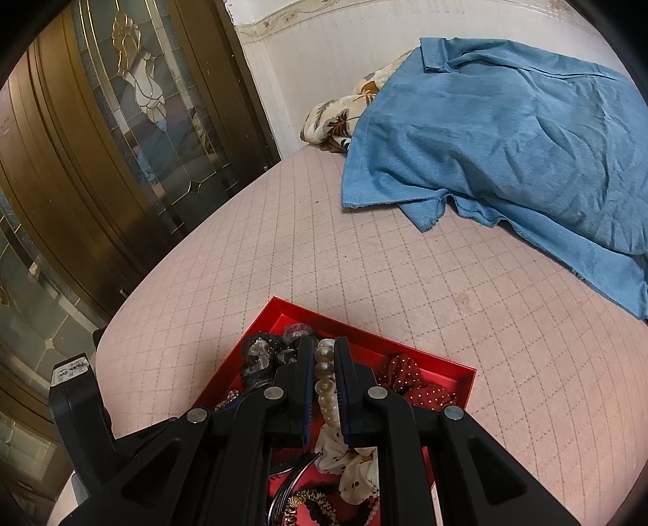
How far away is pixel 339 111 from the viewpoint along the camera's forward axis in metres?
0.519

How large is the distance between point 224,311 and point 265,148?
886 millimetres

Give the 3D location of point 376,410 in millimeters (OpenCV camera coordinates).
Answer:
(18, 42, 69)

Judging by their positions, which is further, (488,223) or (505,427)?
(488,223)

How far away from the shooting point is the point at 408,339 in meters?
0.258

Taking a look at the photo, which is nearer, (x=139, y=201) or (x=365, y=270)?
(x=365, y=270)

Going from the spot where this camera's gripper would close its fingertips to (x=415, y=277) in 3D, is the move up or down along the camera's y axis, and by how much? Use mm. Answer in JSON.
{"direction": "up", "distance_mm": 38}

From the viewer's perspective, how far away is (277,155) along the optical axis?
1.002 meters

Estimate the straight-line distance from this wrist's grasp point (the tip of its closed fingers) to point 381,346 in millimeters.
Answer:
129

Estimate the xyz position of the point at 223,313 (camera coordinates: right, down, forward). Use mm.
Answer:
(-140, 51, 341)

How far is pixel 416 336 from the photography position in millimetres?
259

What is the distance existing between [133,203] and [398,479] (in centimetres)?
92.3

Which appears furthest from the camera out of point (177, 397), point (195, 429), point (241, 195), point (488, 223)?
point (241, 195)

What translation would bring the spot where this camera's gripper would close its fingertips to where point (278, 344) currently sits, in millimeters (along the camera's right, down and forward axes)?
(-41, 27, 101)

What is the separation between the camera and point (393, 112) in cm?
40.5

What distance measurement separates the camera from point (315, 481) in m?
0.173

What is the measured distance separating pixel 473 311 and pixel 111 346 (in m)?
0.619

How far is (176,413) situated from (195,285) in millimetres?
226

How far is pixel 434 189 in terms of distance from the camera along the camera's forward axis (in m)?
0.395

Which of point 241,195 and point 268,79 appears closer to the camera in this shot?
point 241,195

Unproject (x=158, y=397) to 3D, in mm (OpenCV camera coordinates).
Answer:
(-221, 163, 260)

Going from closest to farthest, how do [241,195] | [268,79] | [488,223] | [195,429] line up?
[195,429]
[488,223]
[241,195]
[268,79]

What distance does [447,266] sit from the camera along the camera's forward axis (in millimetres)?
311

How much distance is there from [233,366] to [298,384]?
0.668 feet

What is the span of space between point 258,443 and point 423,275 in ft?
0.997

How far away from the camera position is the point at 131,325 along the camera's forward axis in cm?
37.1

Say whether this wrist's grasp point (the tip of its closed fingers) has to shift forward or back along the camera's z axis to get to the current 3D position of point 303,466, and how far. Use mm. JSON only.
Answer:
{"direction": "forward", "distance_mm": 41}
